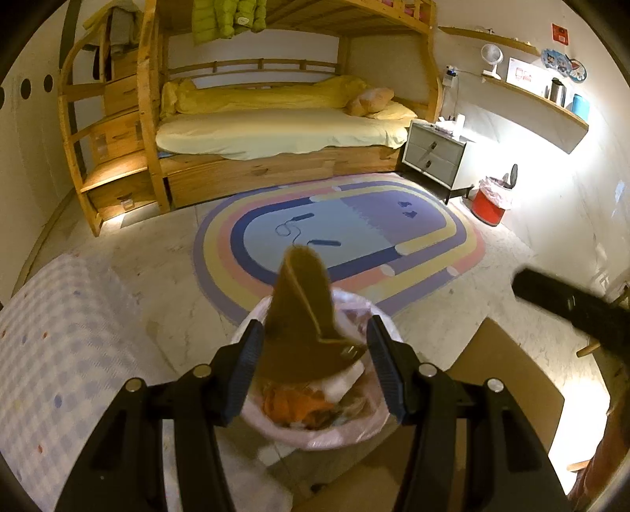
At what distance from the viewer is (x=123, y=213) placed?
1041mm

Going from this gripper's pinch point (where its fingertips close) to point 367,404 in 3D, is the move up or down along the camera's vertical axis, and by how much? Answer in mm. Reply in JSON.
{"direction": "down", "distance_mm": 178}

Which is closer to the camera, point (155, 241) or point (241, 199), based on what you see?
point (155, 241)

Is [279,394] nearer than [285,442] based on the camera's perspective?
No

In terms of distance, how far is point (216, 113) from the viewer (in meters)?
1.368

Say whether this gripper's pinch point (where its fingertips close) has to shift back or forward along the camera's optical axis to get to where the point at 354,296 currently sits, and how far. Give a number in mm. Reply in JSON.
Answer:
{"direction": "forward", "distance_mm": 283}

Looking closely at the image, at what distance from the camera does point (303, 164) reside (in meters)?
1.252

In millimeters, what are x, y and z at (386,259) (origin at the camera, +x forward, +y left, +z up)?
(909, -281, 27)

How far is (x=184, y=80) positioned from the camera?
1358 millimetres

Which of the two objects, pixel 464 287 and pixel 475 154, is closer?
pixel 464 287

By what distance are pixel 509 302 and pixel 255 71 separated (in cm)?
273.1

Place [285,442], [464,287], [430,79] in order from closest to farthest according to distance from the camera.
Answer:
1. [285,442]
2. [464,287]
3. [430,79]

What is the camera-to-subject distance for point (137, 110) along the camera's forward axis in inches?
34.43

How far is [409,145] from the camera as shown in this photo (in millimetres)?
1392

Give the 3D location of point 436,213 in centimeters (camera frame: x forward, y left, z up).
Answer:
(122.8, -70.2, 29.9)

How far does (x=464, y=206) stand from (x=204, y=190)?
1.569 m

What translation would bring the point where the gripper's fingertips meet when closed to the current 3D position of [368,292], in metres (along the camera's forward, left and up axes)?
(0.656, -0.182, -0.051)

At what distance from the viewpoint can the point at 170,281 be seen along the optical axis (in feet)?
2.478

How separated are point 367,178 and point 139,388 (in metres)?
1.594

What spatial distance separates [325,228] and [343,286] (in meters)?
0.328

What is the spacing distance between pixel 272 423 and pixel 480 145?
1.683 m

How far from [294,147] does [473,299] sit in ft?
3.599

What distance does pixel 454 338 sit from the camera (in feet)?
2.184

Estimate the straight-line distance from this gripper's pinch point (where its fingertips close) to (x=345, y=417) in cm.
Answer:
27.6

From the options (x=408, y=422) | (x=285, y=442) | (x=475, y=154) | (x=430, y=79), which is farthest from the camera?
(x=430, y=79)

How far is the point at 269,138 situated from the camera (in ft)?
3.453

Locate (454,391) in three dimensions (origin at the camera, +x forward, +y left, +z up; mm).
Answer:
(62, -46, -41)
